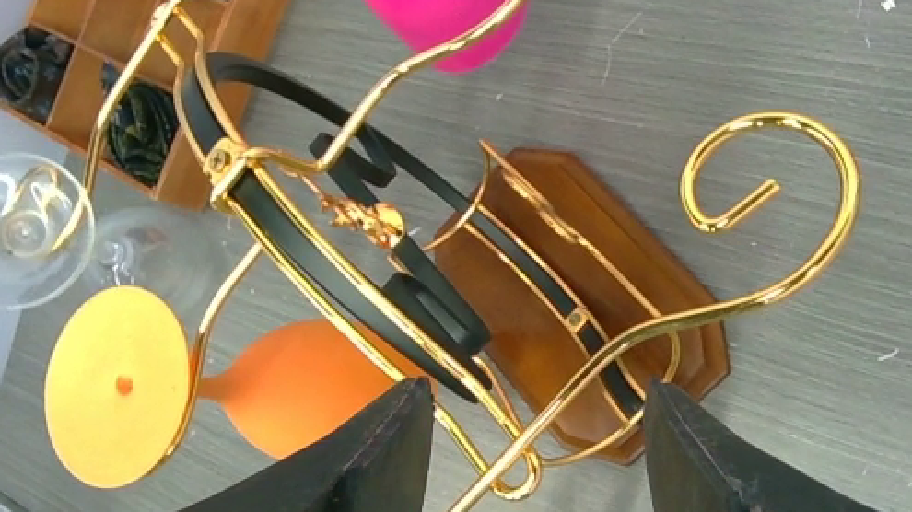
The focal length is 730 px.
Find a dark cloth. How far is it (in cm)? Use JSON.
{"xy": [26, 69], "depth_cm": 66.5}
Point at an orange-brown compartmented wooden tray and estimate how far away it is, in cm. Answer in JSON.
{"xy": [96, 0], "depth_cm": 65.5}
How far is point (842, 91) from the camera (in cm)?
43.8
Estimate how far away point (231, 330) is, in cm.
61.6
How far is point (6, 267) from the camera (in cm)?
32.2
